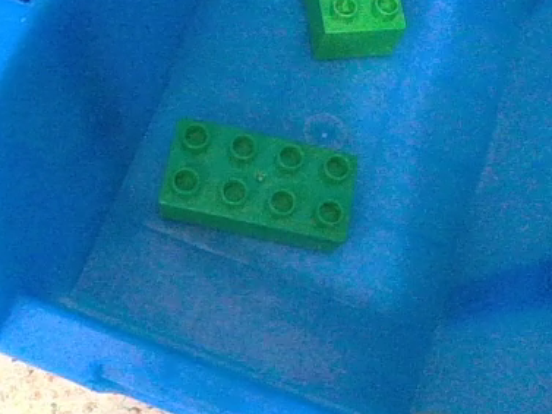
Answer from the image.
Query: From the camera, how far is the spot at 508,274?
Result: 17.7 centimetres
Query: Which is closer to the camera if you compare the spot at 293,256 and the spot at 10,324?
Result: the spot at 10,324
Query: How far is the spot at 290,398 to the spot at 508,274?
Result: 7.9 centimetres
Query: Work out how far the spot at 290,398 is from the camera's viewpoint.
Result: 14.5 centimetres
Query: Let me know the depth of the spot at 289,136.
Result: 22.0 centimetres
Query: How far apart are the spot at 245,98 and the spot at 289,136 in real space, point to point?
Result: 2.2 centimetres
